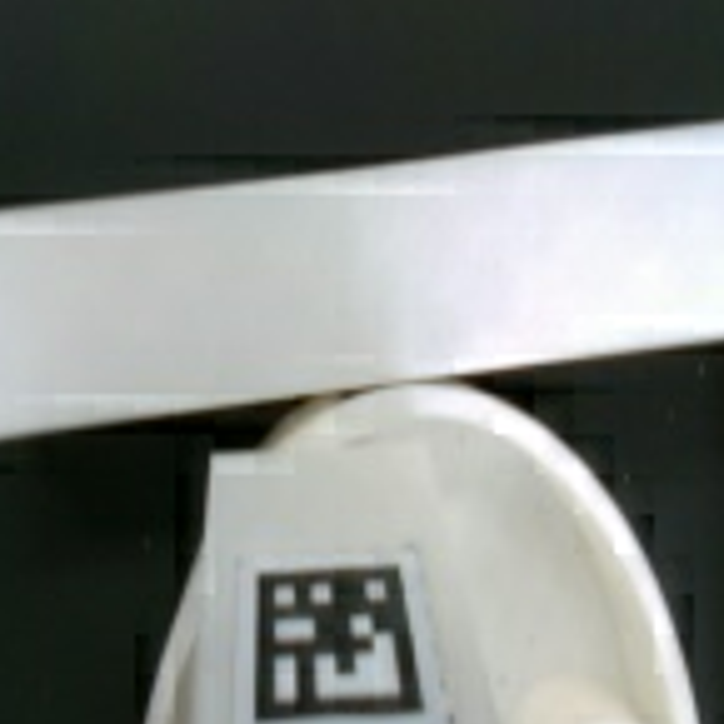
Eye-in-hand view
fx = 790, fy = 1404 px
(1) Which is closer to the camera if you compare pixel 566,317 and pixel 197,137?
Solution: pixel 566,317
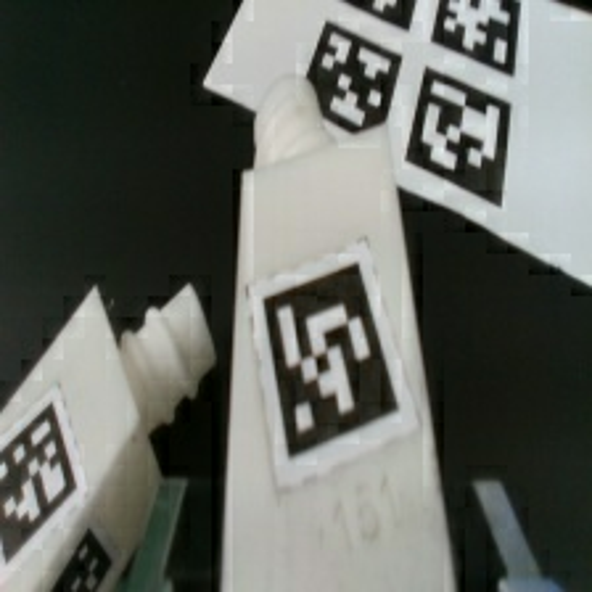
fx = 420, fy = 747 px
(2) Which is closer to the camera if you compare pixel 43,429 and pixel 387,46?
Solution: pixel 43,429
